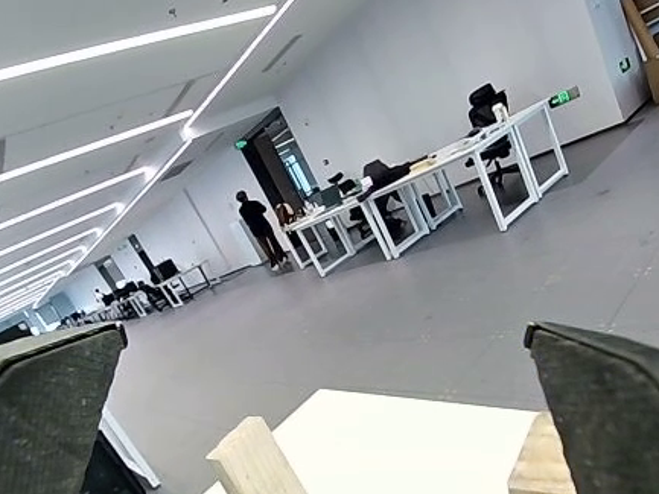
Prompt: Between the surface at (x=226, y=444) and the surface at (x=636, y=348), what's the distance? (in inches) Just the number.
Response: 7.5

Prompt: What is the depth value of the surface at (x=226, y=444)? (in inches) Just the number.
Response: 8.4

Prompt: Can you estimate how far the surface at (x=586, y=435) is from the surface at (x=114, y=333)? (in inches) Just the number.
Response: 3.5

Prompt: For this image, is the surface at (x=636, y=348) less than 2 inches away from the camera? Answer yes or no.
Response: No

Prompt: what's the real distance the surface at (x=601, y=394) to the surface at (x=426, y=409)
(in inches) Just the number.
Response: 22.0

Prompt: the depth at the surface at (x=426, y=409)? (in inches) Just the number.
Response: 23.2

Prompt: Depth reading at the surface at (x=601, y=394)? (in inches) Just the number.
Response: 2.8

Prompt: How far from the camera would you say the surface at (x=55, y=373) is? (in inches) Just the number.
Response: 2.9

